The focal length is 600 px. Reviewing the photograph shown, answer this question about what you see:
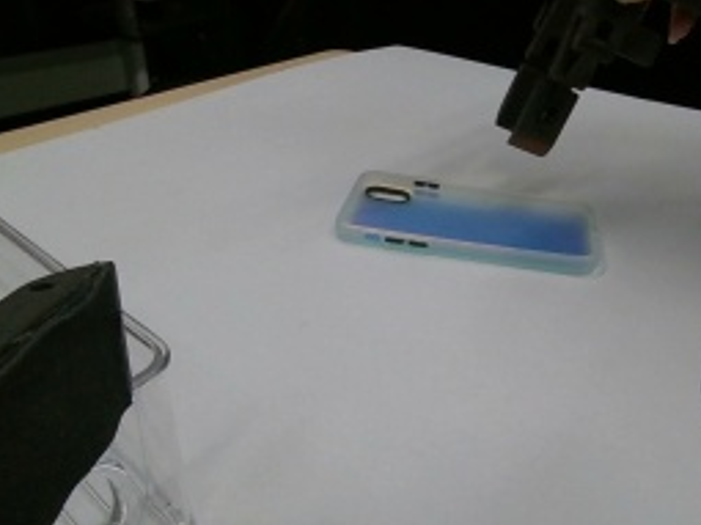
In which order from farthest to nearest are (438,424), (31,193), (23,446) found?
(31,193), (438,424), (23,446)

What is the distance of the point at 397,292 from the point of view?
30.2 cm

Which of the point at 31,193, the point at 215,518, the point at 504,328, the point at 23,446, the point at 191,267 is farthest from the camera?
the point at 31,193

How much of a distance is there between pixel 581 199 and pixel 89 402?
0.370 metres

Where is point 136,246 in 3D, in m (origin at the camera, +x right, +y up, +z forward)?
(-0.118, 0.009, 0.336)

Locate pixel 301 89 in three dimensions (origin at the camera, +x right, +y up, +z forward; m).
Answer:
(-0.047, 0.165, 0.577)

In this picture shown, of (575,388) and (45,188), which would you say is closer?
(575,388)

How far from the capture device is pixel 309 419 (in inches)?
9.09

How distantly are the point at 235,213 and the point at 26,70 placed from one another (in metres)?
1.567

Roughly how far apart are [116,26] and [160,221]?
1.647m

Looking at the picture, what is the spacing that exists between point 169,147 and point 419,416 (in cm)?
31.3

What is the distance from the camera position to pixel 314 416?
23.2 centimetres

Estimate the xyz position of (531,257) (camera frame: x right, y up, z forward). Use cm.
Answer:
(10.1, 0.3, 32.7)

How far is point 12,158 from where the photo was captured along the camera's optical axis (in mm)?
436

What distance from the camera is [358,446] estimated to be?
21.9 cm

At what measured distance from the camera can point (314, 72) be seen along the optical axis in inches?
24.60

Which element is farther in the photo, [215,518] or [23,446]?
[215,518]

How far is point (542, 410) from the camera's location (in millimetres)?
234

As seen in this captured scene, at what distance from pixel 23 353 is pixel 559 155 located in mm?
446

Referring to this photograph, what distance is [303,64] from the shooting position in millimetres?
655

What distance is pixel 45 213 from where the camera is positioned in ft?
1.202

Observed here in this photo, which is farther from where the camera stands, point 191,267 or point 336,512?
point 191,267

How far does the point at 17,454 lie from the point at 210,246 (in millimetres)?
275
